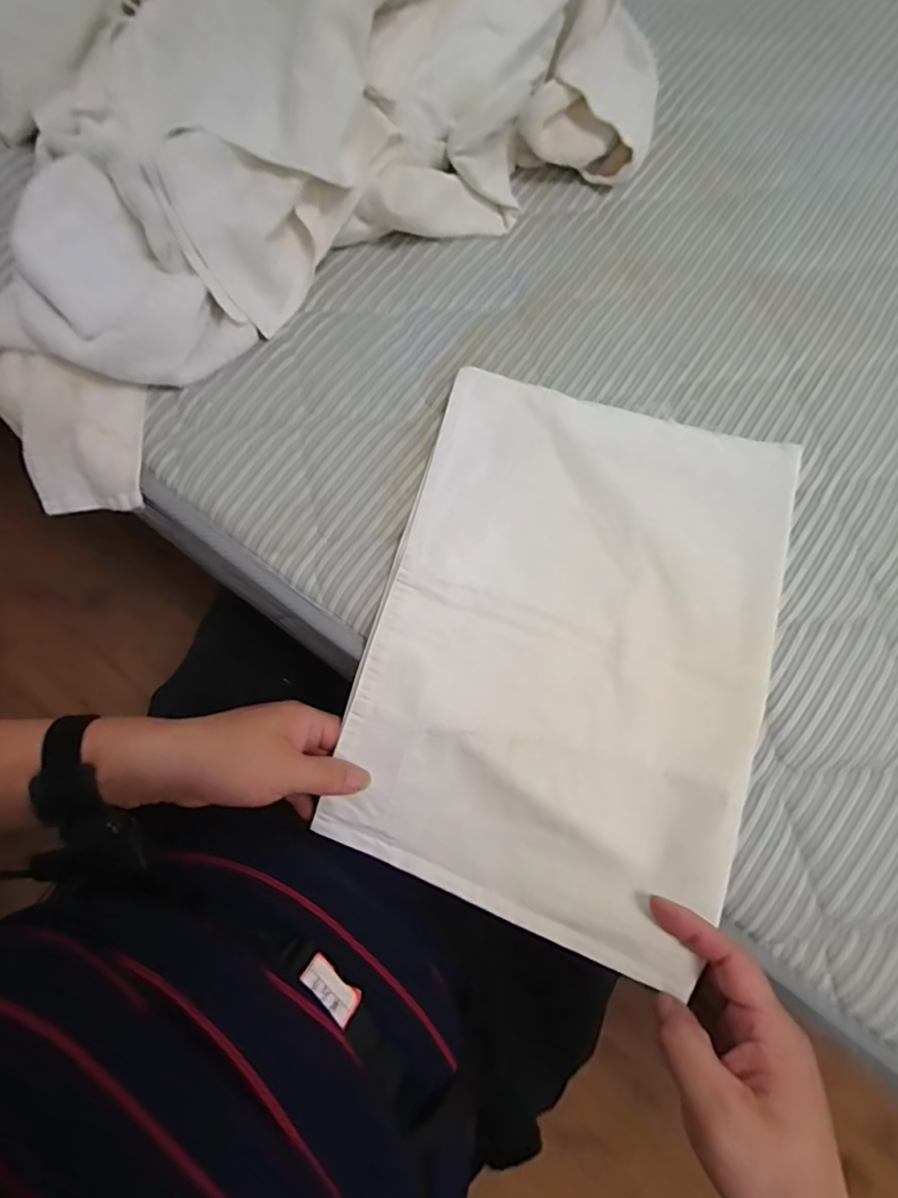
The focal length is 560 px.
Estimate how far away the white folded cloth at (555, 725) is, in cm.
42.4
